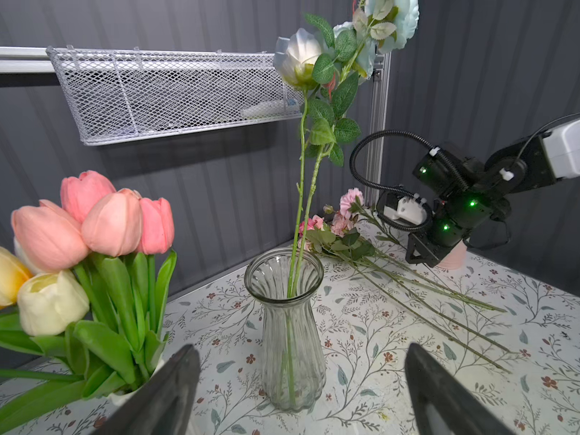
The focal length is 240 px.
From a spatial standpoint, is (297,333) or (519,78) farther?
(519,78)

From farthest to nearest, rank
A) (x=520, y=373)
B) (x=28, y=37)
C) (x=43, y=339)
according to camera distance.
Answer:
(x=520, y=373) → (x=28, y=37) → (x=43, y=339)

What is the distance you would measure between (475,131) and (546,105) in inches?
5.25

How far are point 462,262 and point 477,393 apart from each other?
30.8 centimetres

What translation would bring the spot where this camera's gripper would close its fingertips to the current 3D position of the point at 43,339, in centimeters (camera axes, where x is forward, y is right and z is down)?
(7.1, -16.6, 2.5)

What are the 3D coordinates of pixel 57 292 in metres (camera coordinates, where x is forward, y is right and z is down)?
(0.167, -0.154, 0.046)

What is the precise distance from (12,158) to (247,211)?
1.360 ft

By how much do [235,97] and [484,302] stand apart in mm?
644

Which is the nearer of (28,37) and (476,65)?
(28,37)

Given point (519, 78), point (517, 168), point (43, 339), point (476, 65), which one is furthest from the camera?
point (476, 65)

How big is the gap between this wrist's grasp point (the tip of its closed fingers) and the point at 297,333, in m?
0.23

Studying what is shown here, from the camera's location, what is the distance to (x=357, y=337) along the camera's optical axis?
1.500ft

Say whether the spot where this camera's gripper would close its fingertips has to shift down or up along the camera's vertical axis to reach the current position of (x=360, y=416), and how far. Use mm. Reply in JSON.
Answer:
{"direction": "down", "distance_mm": 221}

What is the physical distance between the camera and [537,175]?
0.917ft

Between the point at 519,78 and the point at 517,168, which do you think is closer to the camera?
the point at 517,168

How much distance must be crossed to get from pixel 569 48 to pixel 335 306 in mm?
660

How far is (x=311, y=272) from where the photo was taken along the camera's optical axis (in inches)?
12.39

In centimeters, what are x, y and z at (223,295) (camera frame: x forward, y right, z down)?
(57.6, -15.6, 17.2)

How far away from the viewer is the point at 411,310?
484mm

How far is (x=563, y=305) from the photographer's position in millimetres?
475

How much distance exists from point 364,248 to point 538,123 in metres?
0.46

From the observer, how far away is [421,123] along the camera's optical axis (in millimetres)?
717

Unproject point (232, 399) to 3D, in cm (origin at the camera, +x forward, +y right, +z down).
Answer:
(38.6, -9.0, 26.7)

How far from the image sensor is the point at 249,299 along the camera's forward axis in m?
0.56

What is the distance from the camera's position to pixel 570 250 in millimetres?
530

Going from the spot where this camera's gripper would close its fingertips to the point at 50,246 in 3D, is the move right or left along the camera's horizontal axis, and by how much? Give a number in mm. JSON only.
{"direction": "left", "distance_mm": 154}

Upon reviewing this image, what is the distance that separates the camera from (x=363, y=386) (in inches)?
15.13
